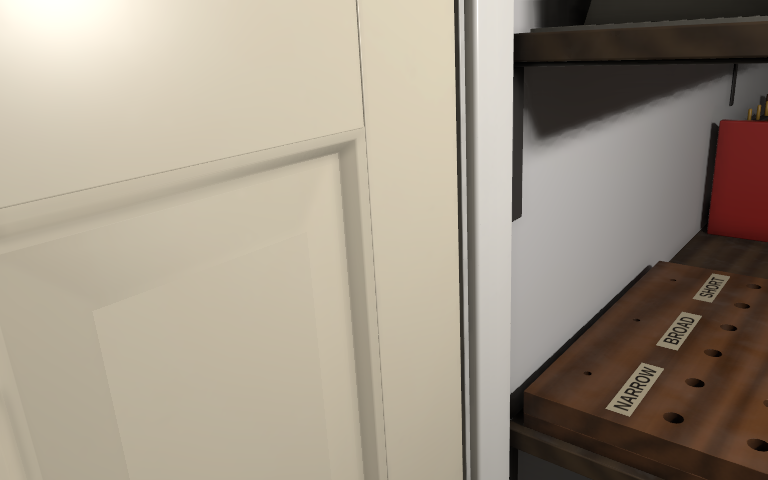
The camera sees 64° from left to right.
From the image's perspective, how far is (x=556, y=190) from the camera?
62.6 cm

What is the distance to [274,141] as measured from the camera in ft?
1.103

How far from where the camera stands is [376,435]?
0.460 meters

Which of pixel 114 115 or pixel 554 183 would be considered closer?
pixel 114 115

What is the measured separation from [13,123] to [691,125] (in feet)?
3.248

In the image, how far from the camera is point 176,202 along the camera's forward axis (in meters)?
0.309

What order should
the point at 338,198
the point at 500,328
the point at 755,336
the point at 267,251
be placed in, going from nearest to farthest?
1. the point at 267,251
2. the point at 338,198
3. the point at 500,328
4. the point at 755,336

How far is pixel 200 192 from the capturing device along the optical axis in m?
0.319

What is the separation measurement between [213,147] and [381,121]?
130 mm

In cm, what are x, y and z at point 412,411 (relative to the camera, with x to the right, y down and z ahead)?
(2.2, 13.5, 48.7)

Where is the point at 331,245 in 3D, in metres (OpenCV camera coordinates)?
(-0.034, 0.004, 0.399)

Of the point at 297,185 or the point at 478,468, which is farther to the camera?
the point at 478,468

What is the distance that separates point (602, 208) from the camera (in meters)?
0.736

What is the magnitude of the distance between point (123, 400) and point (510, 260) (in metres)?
0.345

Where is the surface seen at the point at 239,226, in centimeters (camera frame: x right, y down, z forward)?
(-7.8, -0.7, 33.6)

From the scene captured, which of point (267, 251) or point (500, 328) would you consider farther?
point (500, 328)

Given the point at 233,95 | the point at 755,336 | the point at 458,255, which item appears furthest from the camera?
the point at 755,336

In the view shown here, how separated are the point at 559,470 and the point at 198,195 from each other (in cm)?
62.7

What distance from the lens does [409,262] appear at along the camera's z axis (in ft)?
1.481

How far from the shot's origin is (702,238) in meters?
1.101

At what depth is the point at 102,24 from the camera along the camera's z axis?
0.256 meters

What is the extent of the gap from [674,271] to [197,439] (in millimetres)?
734

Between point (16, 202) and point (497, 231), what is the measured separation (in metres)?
0.361
